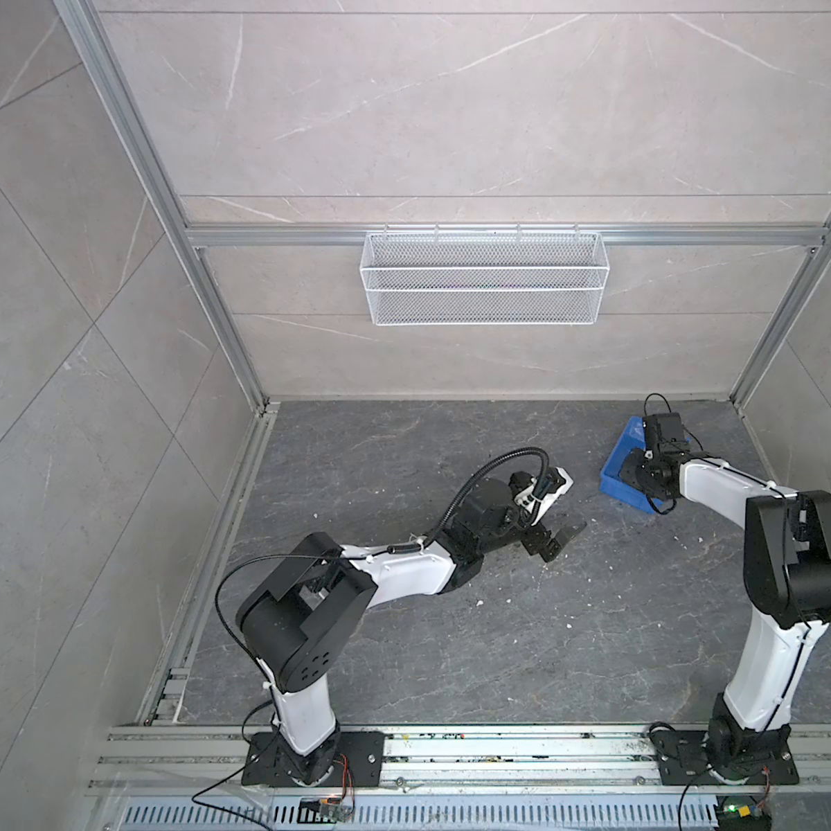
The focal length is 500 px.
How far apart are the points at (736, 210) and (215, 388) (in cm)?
105.4
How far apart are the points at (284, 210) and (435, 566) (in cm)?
70.6
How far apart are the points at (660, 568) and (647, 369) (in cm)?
48.1
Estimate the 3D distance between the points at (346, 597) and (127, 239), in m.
0.740
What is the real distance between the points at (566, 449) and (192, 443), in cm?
76.9
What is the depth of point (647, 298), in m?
1.062
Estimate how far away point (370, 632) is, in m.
0.877
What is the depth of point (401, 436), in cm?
116.5
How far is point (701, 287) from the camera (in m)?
1.046
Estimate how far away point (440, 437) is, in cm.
116.3
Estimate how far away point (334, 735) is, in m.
0.656
